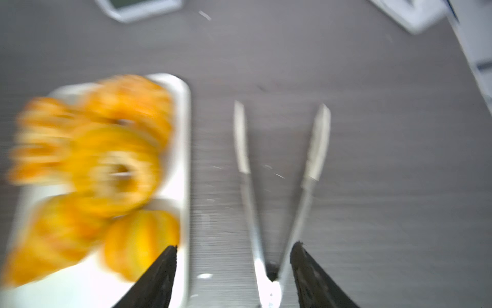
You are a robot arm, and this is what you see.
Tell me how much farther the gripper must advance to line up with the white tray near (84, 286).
About 6.0 cm
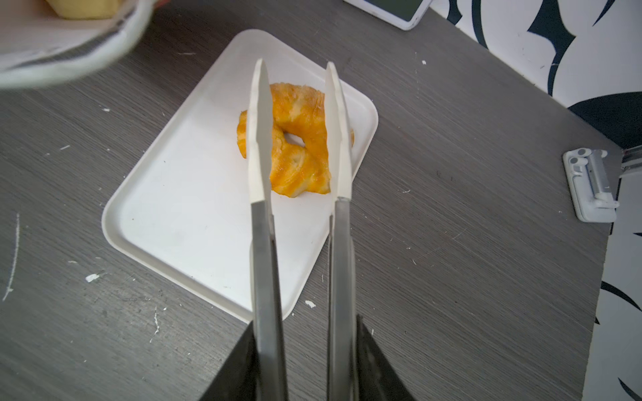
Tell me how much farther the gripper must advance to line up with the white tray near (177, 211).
About 16.3 cm
